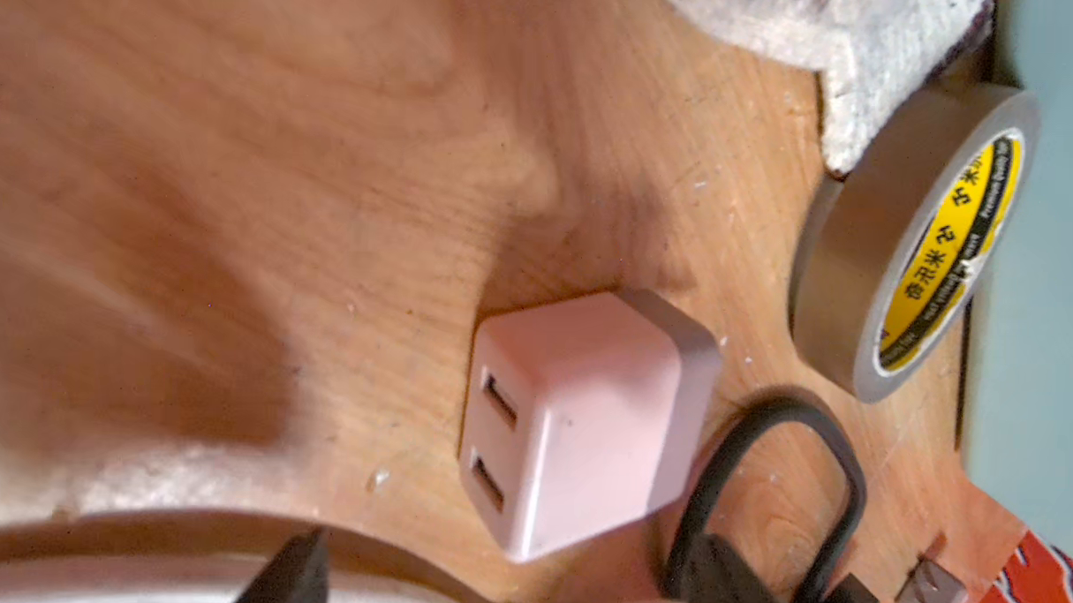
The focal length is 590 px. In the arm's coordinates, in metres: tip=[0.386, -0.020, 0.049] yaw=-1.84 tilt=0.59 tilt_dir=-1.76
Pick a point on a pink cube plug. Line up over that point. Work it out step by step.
Pink cube plug: pixel (587, 419)
Spot straight below the gripper: (409, 438)
Offset right in the picture ≈ 0.023 m
Offset up in the picture ≈ 0.013 m
Picture right, in the arm's axes = (cos(yaw), sin(yaw)) = (cos(-1.84), sin(-1.84)) = (-0.266, -0.964)
Picture up, in the arm's axes = (-sin(yaw), cos(yaw)) = (0.964, -0.266)
Move = offset right × picture right + offset up × picture up = 0.023 × (-0.266, -0.964) + 0.013 × (0.964, -0.266) = (0.006, -0.026) m
New position = tip + move = (0.386, -0.020) + (0.006, -0.026) = (0.392, -0.046) m
Distance to move = √(0.006² + (-0.026)²) = 0.027 m
Lined up before the move (within 0.02 m)? 0.027 ≥ 0.02, so no
